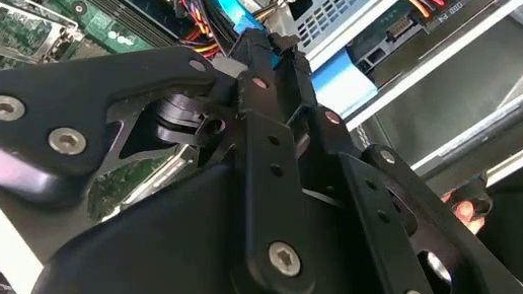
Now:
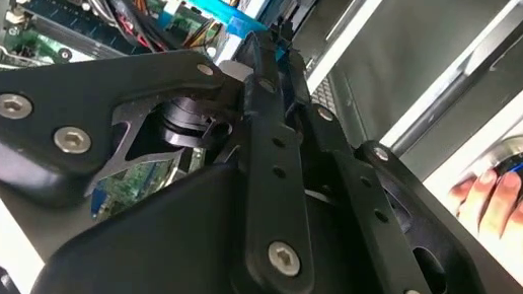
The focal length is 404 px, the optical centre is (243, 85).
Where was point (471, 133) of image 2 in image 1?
[510, 155]
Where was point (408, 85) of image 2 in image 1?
[438, 104]
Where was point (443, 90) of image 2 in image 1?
[500, 118]
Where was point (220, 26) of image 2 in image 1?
[269, 17]
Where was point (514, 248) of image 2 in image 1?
hidden
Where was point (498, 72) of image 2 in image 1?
out of view
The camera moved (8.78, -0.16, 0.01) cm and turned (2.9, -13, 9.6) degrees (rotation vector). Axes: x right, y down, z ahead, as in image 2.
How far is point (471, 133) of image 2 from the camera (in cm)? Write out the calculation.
Match in image 1: (510, 155)
Lens distortion: small
With the camera's turn undone = (510, 155) rotated by (-2.9, 13, -9.6) degrees = (684, 129)
Parallax in x = 684 - 471 = 213 px
Pixels from centre = 684 - 243 = 441 px
Depth = (focal length × move right - pixels from centre × move ahead) / parallax = (404 × 8.78 - 441 × 0.01) / 213 = (3547.12 - 4.41) / 213 = 3542.71 / 213 = 16.6 cm
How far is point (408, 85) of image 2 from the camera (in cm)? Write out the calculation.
Match in image 1: (438, 104)
Lens distortion: small
With the camera's turn undone = (438, 104) rotated by (-2.9, 13, -9.6) degrees = (570, 83)
Parallax in x = 570 - 408 = 162 px
Pixels from centre = 570 - 243 = 327 px
Depth = (focal length × move right - pixels from centre × move ahead) / parallax = (404 × 8.78 - 327 × 0.01) / 162 = (3547.12 - 3.27) / 162 = 3543.85 / 162 = 21.9 cm
